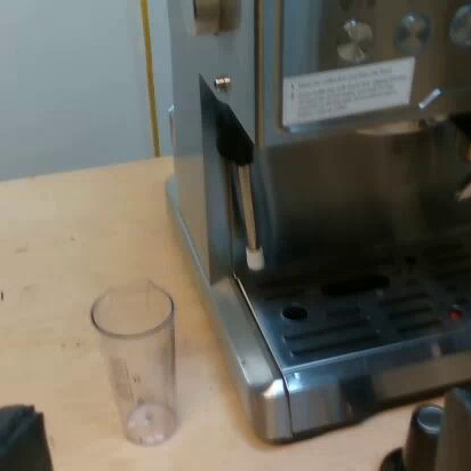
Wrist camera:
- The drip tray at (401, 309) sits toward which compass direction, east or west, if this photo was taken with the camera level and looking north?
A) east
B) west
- A) east
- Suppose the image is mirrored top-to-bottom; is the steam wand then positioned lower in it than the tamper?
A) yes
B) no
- A) yes
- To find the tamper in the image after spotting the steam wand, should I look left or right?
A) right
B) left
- A) right
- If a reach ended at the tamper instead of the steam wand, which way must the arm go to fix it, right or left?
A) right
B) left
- B) left
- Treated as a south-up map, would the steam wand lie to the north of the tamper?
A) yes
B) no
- B) no
